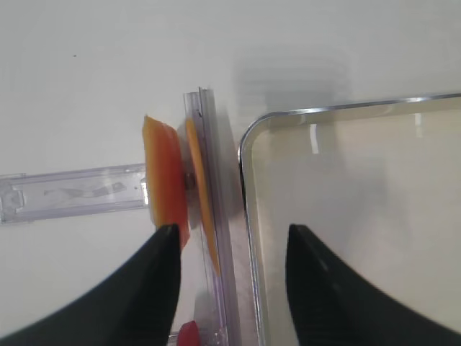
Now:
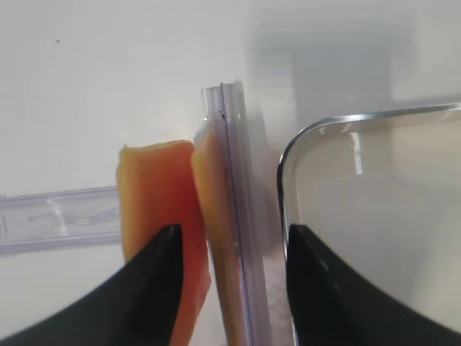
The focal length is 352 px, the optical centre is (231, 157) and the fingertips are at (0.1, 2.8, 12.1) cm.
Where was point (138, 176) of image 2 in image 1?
[155, 142]
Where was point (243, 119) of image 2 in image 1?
[213, 116]
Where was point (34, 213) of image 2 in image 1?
[48, 188]
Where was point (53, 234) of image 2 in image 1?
[64, 205]
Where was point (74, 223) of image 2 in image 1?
[81, 196]
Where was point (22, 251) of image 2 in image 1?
[36, 219]
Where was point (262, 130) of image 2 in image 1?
[227, 125]
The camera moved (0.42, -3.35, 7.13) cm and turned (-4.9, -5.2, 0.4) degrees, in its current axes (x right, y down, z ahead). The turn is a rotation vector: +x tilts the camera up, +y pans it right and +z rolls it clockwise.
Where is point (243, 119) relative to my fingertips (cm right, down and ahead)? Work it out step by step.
Same point in image 1: (213, 116)
Lens distortion: small
Without the rotation = (213, 116) rotated by (4.9, 5.2, -0.4) degrees = (245, 85)
Shift in y = 85 - 119 = -34 px
Pixels from centre = 85 - 157 = -72 px
Depth = (focal length · move down - pixels from centre · move ahead) / shift = (352 · (-3.35) - (-72) · 7.13) / (-34) = (-1179.2 - (-513.36)) / (-34) = -665.84 / (-34) = 19.6 cm
Right of the camera = (x - centre x) · depth / focal length = (243 - 231) · 19.6 / 352 = 0.7 cm
Down from the camera = (y - centre y) · depth / focal length = (119 - 157) · 19.6 / 352 = -2.1 cm
Offset = (right, down, depth) - fingertips = (0.7, -2.1, 19.6) - (0.1, 2.8, 12.1) = (0.6, -4.9, 7.5) cm
Is that point where the fingertips would close? no
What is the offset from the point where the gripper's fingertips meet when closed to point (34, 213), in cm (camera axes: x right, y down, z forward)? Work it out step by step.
Same point in image 1: (48, 188)
Lens distortion: small
Without the rotation = (48, 188) rotated by (4.9, 5.2, -0.4) degrees = (88, 158)
Shift in y = 158 - 213 = -55 px
Pixels from centre = 158 - 157 = 1 px
Depth = (focal length · move down - pixels from centre · move ahead) / shift = (352 · (-3.35) - 1 · 7.13) / (-55) = (-1179.2 - 7.13) / (-55) = -1186.33 / (-55) = 21.6 cm
Right of the camera = (x - centre x) · depth / focal length = (34 - 231) · 21.6 / 352 = -12.1 cm
Down from the camera = (y - centre y) · depth / focal length = (213 - 157) · 21.6 / 352 = 3.4 cm
Offset = (right, down, depth) - fingertips = (-12.1, 3.4, 21.6) - (0.1, 2.8, 12.1) = (-12.2, 0.6, 9.5) cm
Is that point where the fingertips would close? no
